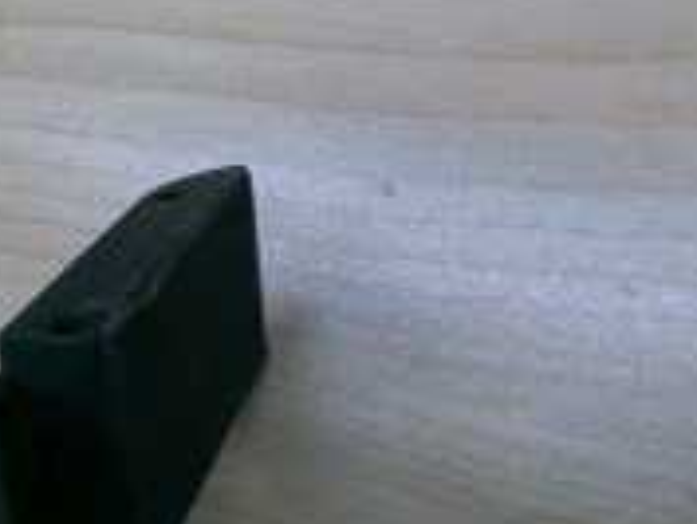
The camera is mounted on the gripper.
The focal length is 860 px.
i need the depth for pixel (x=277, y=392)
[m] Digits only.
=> 0.105
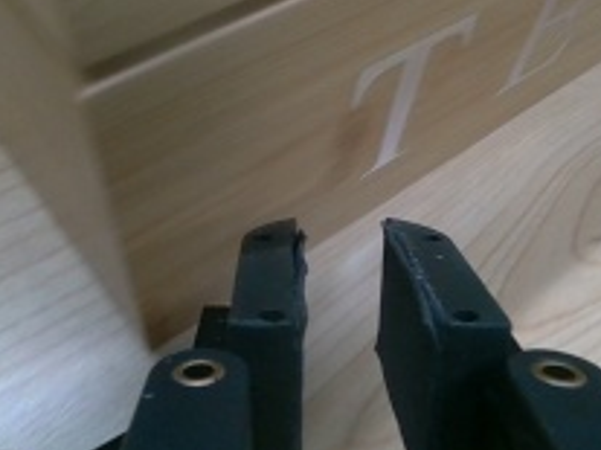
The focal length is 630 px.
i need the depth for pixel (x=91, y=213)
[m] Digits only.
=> 0.104
